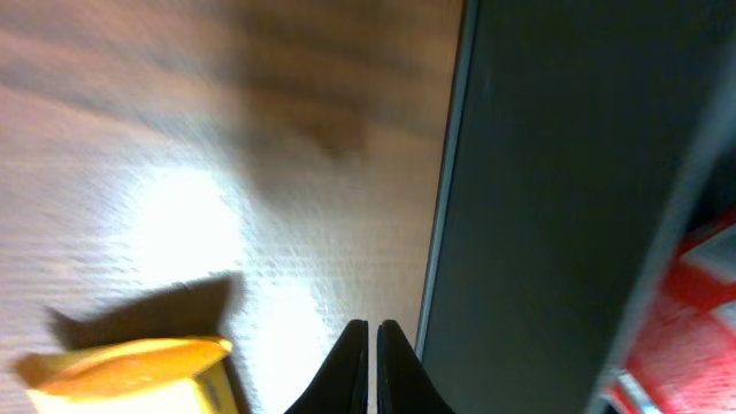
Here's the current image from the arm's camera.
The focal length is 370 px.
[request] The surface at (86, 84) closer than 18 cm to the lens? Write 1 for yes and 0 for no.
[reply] 1
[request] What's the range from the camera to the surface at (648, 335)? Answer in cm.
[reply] 11.9 cm.
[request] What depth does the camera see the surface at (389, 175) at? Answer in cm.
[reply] Around 13.4 cm.
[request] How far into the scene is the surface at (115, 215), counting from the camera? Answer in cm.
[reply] Estimated at 11.8 cm.
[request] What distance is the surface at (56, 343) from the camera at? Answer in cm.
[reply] Its depth is about 13.0 cm.
